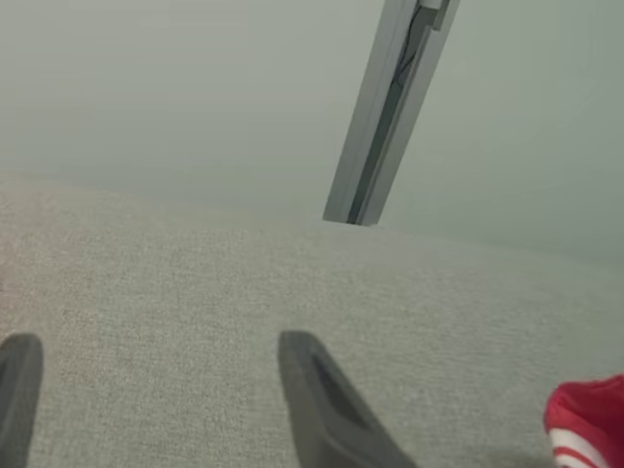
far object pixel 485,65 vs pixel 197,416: pixel 485,65
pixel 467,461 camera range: 25 centimetres
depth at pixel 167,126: 69 centimetres
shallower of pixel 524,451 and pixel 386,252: pixel 524,451
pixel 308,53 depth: 67 centimetres
